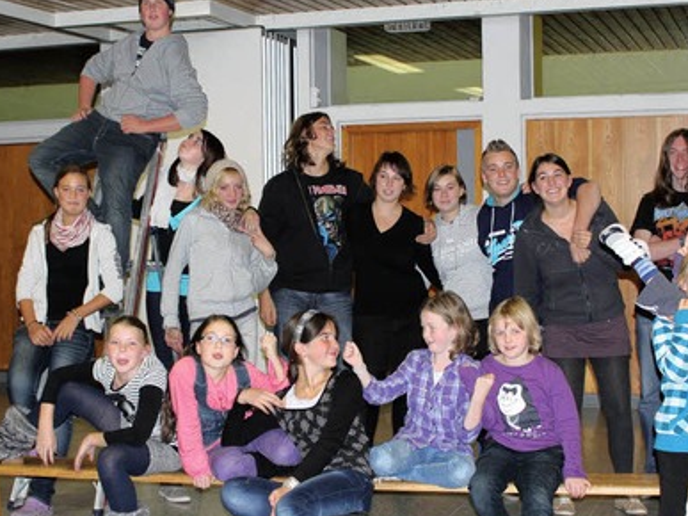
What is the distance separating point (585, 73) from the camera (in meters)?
10.1

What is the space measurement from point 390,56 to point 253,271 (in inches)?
185

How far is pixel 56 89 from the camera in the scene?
11.6 m

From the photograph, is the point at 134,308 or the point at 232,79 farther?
the point at 232,79

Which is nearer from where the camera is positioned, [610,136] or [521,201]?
[521,201]

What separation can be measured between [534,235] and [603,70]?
4620mm

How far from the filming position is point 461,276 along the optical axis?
245 inches

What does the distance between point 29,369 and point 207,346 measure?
1.37 metres

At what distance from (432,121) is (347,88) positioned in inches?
33.1

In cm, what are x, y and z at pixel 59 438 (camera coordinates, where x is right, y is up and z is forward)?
(-133, -84, 588)

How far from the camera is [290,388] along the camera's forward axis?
5.05 metres

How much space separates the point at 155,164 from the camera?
639 centimetres

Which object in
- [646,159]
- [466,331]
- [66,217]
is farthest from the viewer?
[646,159]

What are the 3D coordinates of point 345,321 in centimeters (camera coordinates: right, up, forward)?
(1, -31, 628)

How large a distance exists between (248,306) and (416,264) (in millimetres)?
861

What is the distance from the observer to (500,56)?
9.88 metres

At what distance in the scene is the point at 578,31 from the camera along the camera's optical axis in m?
10.00

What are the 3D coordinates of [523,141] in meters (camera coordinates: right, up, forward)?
(1.39, 0.90, 9.94)

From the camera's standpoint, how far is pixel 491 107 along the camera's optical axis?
9.98 metres

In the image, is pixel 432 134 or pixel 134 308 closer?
pixel 134 308

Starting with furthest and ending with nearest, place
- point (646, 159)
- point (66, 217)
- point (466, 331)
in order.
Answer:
point (646, 159), point (66, 217), point (466, 331)

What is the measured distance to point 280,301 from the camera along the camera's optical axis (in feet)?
20.9

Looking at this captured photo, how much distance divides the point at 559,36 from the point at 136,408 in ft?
19.2
